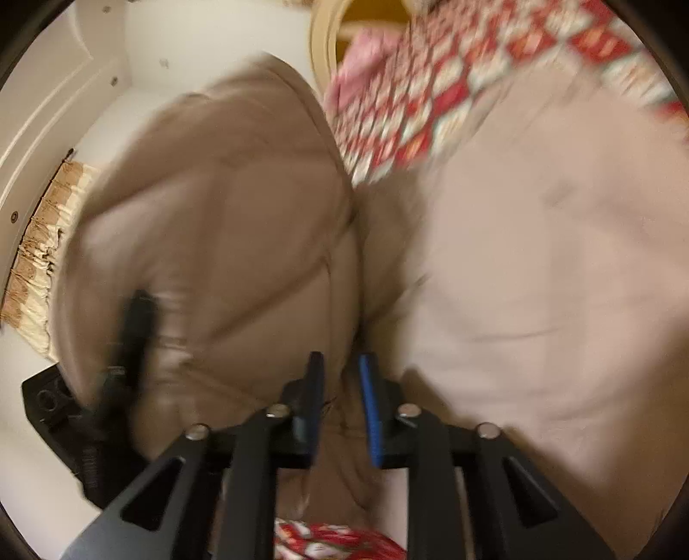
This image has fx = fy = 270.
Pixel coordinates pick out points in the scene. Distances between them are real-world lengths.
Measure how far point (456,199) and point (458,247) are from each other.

As the crow flies, point (456,199) to point (458,247) is 5 centimetres.

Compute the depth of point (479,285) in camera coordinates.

The z-distance from the camera to point (479,285) is 13 centimetres.

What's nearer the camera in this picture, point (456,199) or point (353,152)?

The nearer to the camera, of point (456,199) and point (353,152), is point (456,199).

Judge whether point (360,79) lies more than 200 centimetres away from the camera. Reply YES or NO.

NO.

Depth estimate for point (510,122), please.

The range from the camera to point (510,122) is 15 centimetres.

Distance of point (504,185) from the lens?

The distance from the camera to point (504,185) is 14 centimetres.

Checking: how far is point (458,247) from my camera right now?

The camera sees point (458,247) at a depth of 16 centimetres.

